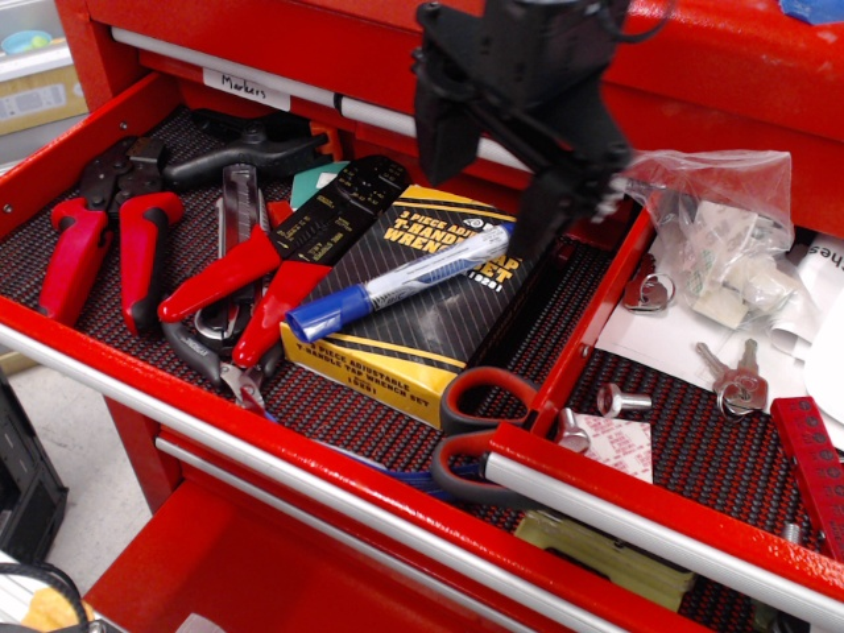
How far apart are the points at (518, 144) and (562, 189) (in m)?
0.029
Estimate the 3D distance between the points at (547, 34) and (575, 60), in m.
0.026
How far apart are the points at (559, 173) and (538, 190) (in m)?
0.010
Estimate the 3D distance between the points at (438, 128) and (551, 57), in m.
0.069
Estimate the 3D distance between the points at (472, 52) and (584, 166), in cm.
5.8
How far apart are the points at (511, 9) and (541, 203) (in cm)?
6.6
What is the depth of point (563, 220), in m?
0.315
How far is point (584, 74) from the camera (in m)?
0.277
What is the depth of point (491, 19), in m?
0.255
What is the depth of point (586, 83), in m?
0.278
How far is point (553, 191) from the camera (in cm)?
27.2
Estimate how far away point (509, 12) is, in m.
0.247
